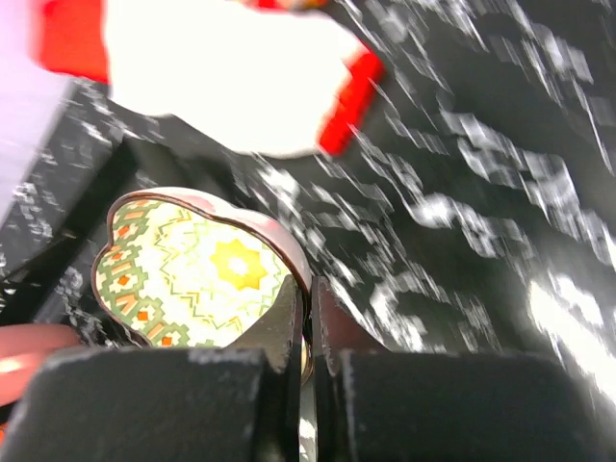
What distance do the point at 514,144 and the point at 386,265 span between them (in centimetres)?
12.5

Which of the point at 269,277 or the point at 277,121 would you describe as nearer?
the point at 269,277

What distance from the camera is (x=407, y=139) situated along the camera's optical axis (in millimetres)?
293

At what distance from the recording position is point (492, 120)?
0.866ft

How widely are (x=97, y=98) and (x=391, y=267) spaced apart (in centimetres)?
44.2

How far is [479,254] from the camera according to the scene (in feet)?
0.876

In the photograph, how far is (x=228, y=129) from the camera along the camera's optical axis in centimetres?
35.5

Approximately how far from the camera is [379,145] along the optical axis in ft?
0.995

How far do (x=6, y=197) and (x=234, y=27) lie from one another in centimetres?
50.4

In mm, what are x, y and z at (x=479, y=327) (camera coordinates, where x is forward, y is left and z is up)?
(266, -119, -66)

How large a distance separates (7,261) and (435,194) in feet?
2.186

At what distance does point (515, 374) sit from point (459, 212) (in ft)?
0.852

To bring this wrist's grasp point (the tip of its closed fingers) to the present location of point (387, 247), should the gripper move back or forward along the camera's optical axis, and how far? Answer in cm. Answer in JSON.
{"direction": "forward", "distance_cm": 15.0}

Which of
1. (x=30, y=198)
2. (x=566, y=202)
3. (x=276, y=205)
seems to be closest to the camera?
(x=566, y=202)

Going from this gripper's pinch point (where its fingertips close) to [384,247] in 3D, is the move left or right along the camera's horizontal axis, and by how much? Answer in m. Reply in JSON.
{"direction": "right", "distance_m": 0.060}

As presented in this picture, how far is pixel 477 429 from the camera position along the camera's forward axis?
0.029 m

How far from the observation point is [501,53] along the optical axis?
10.30 inches

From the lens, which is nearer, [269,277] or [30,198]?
[269,277]

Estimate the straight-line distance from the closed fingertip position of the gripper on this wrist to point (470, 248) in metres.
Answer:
0.167

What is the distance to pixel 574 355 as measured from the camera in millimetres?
240

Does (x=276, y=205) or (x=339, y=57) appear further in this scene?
(x=276, y=205)

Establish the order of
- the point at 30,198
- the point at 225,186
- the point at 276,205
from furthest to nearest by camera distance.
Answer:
the point at 30,198, the point at 225,186, the point at 276,205

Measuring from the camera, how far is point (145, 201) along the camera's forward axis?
0.138 meters

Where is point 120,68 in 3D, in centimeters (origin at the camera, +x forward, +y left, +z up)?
(35.5, 18.2, 15.8)

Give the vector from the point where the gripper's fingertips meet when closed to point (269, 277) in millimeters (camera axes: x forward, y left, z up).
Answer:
(12, 17, 1)

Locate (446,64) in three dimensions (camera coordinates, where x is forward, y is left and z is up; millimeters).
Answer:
(279, -100, 127)

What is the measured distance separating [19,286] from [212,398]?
53.1cm
